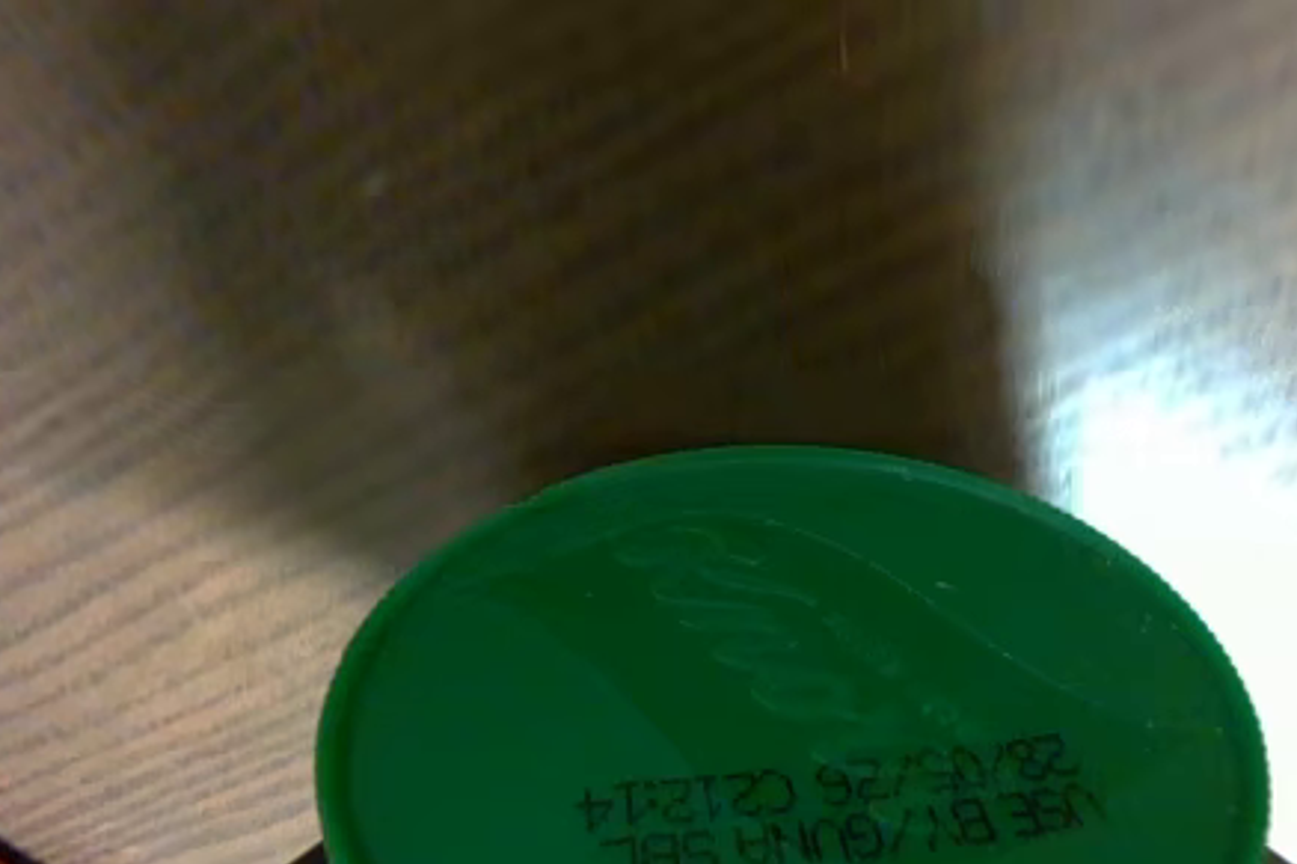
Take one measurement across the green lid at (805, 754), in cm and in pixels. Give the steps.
True size ≈ 6.7 cm
Edges: (319, 754), (1259, 754)
Apparent size = 1259 − 319 = 940 px
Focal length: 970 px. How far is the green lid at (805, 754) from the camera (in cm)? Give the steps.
Distance = focal length × true size ÷ apparent size = 970 × 6.7 ÷ 940 = 6.9 cm
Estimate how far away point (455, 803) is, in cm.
6.5
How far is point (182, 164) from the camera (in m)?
0.09
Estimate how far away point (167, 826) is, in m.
0.14
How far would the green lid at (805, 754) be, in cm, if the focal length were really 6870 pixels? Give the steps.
Distance = focal length × true size ÷ apparent size = 6870 × 6.7 ÷ 940 = 49.0 cm
